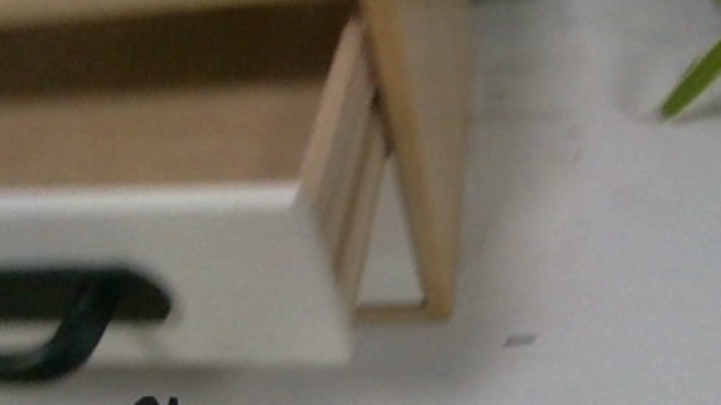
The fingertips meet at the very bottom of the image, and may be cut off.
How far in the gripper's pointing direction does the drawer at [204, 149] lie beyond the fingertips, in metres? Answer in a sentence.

For the fingertips to be even with the drawer at [204, 149], the arm must advance 0.264 metres.

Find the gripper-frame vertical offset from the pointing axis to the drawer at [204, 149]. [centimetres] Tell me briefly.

Shift 9.5 centimetres down.

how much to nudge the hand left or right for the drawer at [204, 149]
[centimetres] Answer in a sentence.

The lateral offset of the drawer at [204, 149] from the gripper fingertips is 10.1 centimetres to the left.

